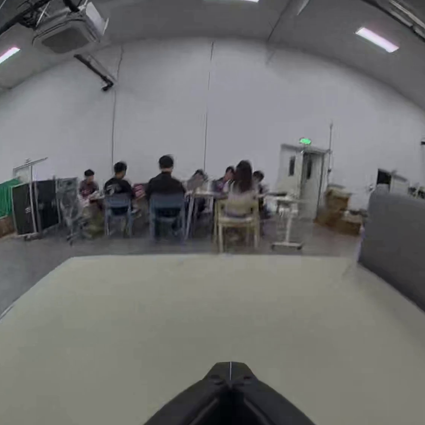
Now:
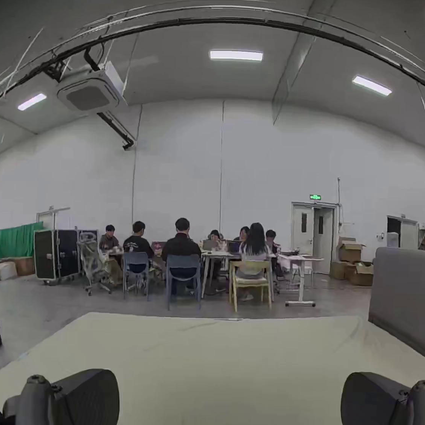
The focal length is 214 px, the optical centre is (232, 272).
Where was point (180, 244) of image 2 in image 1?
[163, 182]
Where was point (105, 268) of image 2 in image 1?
[86, 214]
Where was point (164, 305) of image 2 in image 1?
[148, 246]
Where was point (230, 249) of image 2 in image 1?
[215, 188]
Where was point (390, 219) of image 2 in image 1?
[381, 173]
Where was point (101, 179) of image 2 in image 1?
[79, 124]
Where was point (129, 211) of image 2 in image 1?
[109, 155]
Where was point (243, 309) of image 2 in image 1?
[229, 249]
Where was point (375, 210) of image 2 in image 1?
[366, 161]
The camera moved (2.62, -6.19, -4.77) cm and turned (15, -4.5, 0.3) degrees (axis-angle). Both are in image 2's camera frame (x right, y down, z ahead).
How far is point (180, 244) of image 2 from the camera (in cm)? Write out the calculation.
Match in image 1: (163, 182)
Lens distortion: too large to triangulate
Estimated depth ≈ 278.5 cm
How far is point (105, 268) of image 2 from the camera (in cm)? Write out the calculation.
Match in image 1: (86, 214)
Lens distortion: too large to triangulate
Estimated depth ≈ 345.3 cm
